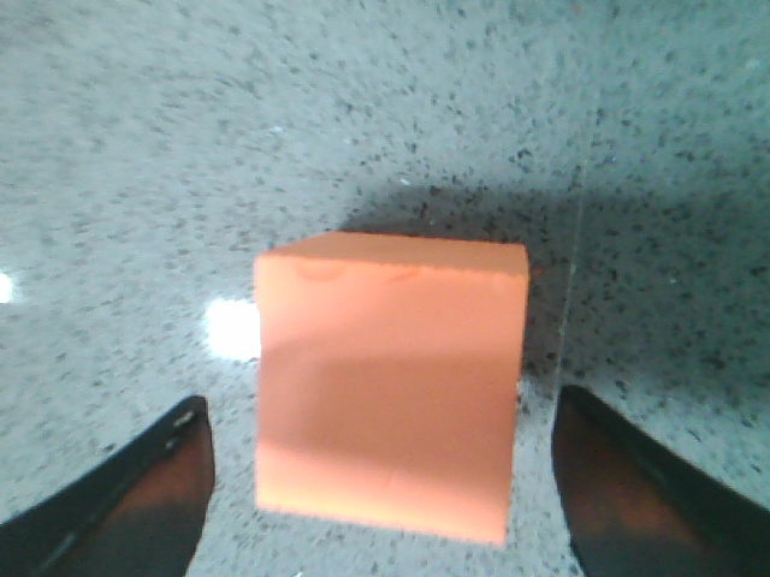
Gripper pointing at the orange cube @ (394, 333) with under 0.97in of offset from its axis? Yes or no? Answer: yes
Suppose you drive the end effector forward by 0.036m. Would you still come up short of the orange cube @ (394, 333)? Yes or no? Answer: no
